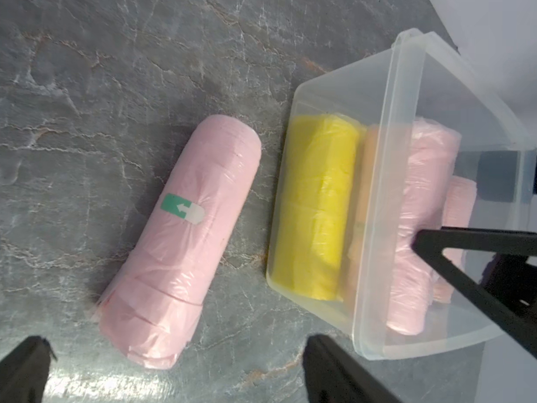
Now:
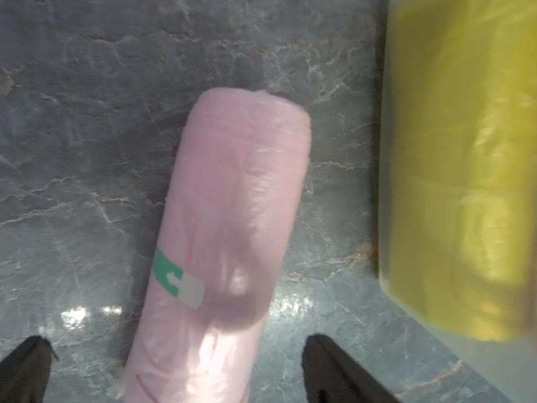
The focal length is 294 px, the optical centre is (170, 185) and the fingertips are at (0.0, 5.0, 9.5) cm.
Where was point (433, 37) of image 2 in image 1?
[308, 135]
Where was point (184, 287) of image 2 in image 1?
[191, 212]
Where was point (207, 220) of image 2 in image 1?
[214, 174]
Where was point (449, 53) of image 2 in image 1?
[314, 143]
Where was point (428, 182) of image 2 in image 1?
[300, 206]
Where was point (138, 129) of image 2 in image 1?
[160, 125]
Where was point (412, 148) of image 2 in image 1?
[294, 188]
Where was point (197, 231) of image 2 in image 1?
[206, 179]
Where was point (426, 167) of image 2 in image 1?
[300, 198]
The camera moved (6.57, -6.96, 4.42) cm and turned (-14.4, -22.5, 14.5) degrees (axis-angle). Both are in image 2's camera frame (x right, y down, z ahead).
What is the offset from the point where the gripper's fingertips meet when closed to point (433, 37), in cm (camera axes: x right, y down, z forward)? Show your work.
In image 1: (308, 135)
Lens distortion: small
With the camera's turn undone = (308, 135) rotated by (14.4, 22.5, -14.5) degrees = (483, -51)
Parallax in y = -51 - 37 = -88 px
Pixels from centre = -51 - 185 = -236 px
Depth = (focal length * move down - pixels from centre * move ahead) / parallax = (294 * (-6.96) - (-236) * 4.42) / (-88) = (-2046.24 - (-1043.12)) / (-88) = -1003.12 / (-88) = 11.4 cm
Right of the camera ~ 10.3 cm
Down from the camera ~ -5.4 cm
From the fingertips = (right, down, depth) - fingertips = (10.3, -5.4, 11.4) - (0.0, 5.0, 9.5) = (10.3, -10.4, 1.9) cm
If I closed now, would that point be between the fingertips? no
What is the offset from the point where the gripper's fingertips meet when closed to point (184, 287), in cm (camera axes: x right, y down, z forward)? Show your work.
In image 1: (191, 212)
Lens distortion: small
With the camera's turn undone = (191, 212) rotated by (14.4, 22.5, -14.5) degrees = (315, 113)
Parallax in y = 113 - 287 = -174 px
Pixels from centre = 113 - 185 = -72 px
Depth = (focal length * move down - pixels from centre * move ahead) / parallax = (294 * (-6.96) - (-72) * 4.42) / (-174) = (-2046.24 - (-318.24)) / (-174) = -1728 / (-174) = 9.9 cm
Right of the camera ~ 0.5 cm
Down from the camera ~ 3.2 cm
From the fingertips = (right, down, depth) - fingertips = (0.5, 3.2, 9.9) - (0.0, 5.0, 9.5) = (0.5, -1.8, 0.4) cm
If I closed now, would that point be between the fingertips? maybe
